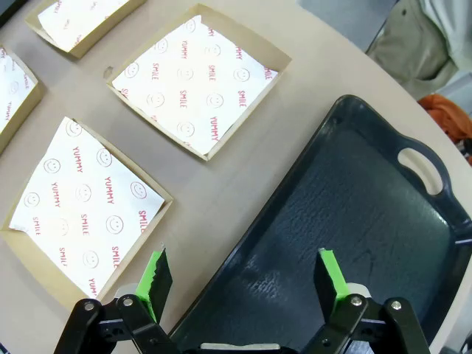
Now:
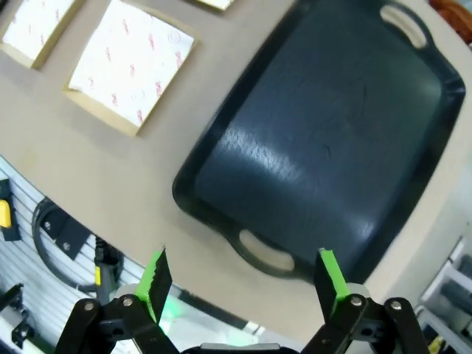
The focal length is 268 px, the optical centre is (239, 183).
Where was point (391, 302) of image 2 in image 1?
on the gripper
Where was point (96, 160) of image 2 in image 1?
[43, 319]
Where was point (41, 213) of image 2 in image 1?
out of view
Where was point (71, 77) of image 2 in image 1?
[12, 216]
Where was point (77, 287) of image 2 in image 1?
out of view
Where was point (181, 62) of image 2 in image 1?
[146, 224]
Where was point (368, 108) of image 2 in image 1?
[373, 282]
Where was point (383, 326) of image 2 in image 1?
on the gripper
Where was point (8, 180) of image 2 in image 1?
out of view
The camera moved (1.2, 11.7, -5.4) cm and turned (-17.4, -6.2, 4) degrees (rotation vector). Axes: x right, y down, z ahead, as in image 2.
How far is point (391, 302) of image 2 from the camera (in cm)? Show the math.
In image 1: it moves with the camera, so can't triangulate
Estimated depth ~ 8.6 cm
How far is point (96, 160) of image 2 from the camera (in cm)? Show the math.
In image 1: (43, 319)
Lens distortion: too large to triangulate
Estimated depth ~ 31.4 cm
